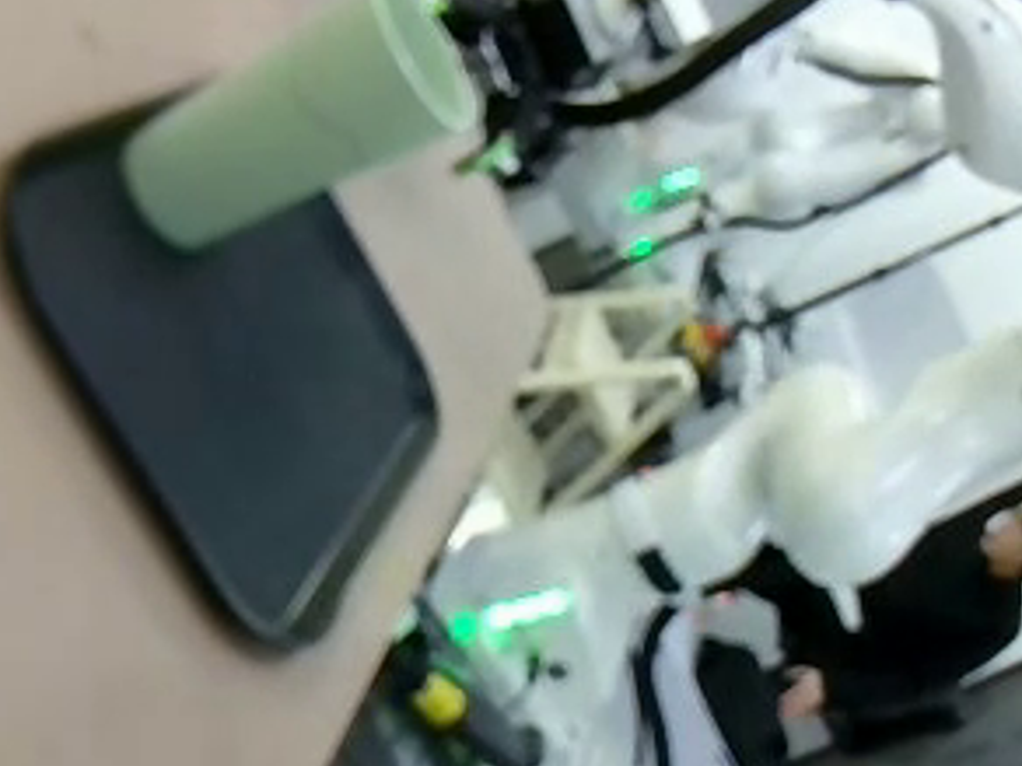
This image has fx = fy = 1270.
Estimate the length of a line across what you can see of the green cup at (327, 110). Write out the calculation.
Physical size ≈ 17.6 cm
Edge pixels: (151, 222), (447, 35)
Size in pixels = √((447 − 151)² + (222 − 35)²) = 350 px
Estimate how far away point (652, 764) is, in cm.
139.6
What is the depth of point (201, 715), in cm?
51.2
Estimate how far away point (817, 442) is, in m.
1.011
